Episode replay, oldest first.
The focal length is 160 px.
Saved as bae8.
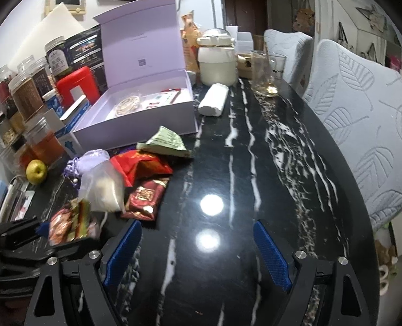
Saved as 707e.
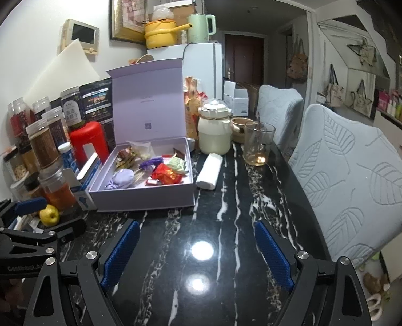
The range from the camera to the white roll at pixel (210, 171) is 39.5 centimetres.
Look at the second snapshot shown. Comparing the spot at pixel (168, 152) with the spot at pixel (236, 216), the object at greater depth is the spot at pixel (168, 152).
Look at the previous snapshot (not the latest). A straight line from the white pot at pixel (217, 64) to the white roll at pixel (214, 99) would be 11.6 centimetres long.
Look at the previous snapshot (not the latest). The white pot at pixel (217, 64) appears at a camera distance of 34.7 centimetres.
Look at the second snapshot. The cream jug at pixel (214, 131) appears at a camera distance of 44.0 centimetres.
